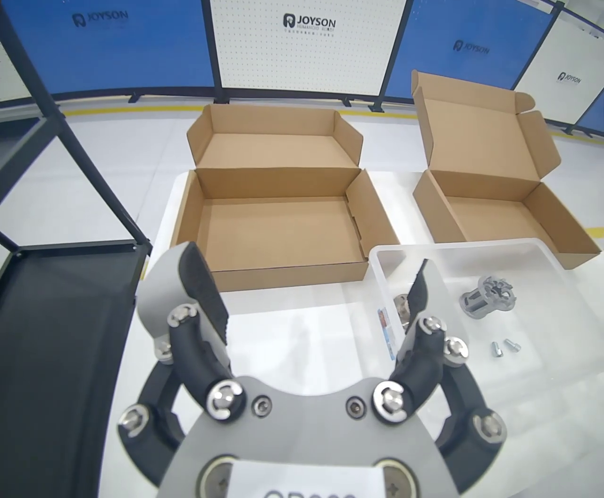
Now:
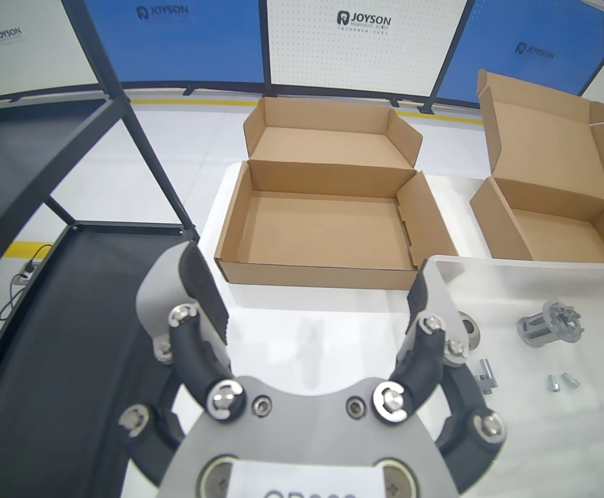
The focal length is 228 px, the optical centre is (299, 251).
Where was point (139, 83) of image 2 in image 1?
[79, 92]
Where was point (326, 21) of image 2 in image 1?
[273, 24]
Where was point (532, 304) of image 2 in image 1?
[473, 280]
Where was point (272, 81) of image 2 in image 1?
[223, 84]
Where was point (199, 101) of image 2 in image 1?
[147, 108]
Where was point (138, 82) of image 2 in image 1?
[78, 92]
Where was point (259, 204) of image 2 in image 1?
[212, 212]
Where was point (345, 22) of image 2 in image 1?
[291, 25]
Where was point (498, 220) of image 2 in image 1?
[436, 208]
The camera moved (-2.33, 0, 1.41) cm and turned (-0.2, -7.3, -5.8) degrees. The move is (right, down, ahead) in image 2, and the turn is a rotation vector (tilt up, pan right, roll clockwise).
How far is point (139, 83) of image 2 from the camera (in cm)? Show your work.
In image 1: (79, 92)
Lens distortion: too large to triangulate
Depth by eye ~ 145.2 cm
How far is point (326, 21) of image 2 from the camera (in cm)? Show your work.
In image 1: (273, 24)
Lens distortion: too large to triangulate
Depth by eye ~ 128.3 cm
